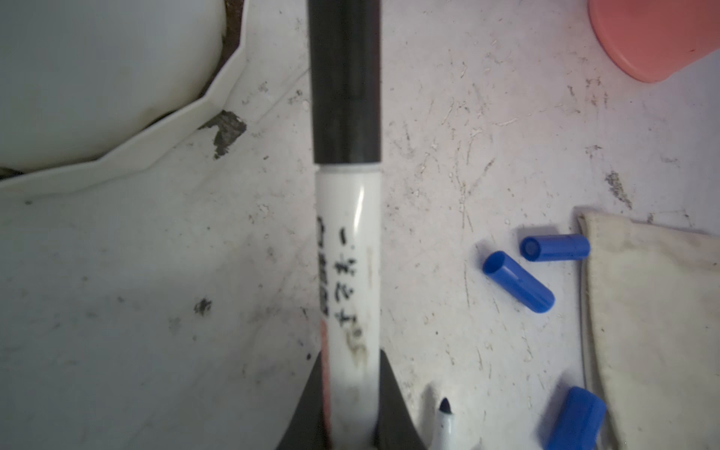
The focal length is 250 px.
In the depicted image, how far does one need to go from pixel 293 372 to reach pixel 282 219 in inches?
2.31

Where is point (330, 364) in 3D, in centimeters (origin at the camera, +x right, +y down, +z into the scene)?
(-0.5, 2.8, 5.3)

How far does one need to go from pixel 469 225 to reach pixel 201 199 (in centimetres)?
13.0

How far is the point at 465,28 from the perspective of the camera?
16.7cm

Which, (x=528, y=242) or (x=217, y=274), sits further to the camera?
(x=528, y=242)

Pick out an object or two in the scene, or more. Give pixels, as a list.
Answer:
- capped pen [347, 273]
- black cap [345, 78]

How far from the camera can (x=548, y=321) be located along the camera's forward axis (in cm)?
13.7

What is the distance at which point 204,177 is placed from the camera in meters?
0.107

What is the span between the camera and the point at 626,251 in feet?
0.488

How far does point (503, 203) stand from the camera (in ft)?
0.478

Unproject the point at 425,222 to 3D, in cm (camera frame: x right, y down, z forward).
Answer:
(3.7, 0.1, 13.0)

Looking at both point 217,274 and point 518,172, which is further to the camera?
point 518,172

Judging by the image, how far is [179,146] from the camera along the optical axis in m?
0.107

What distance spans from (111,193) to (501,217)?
18.3 cm

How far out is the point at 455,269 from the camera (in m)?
0.129

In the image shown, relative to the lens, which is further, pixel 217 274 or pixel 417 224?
pixel 417 224

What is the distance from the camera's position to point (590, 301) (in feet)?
0.462

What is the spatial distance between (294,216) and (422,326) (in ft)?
0.250
